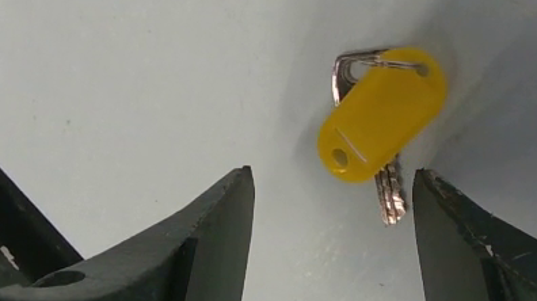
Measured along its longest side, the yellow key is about 4.4 centimeters.
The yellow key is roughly 2.1 centimeters across.
